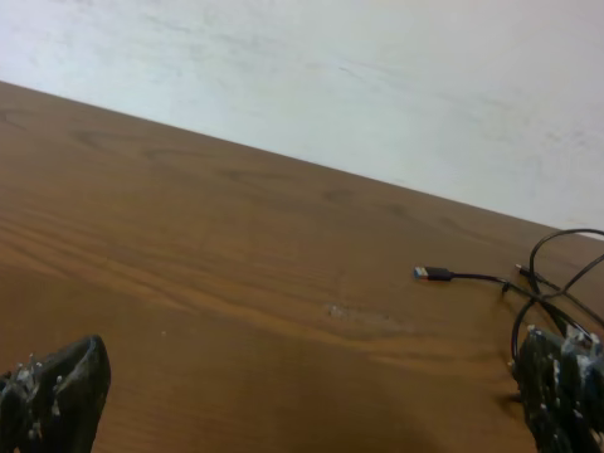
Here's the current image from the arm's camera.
Q: which one closer to camera, the point at (578, 185) or the point at (28, 378)?
A: The point at (28, 378).
Q: how far apart the point at (247, 419) and the point at (89, 81)
A: 0.555 m.
Q: Find the depth of the point at (308, 126).
A: 0.596 m.
Q: What depth would a depth sensor at the camera report for the point at (329, 38)?
A: 0.535 m.
Q: Need to know the nearer one: the point at (247, 419) or the point at (89, 81).
A: The point at (247, 419).
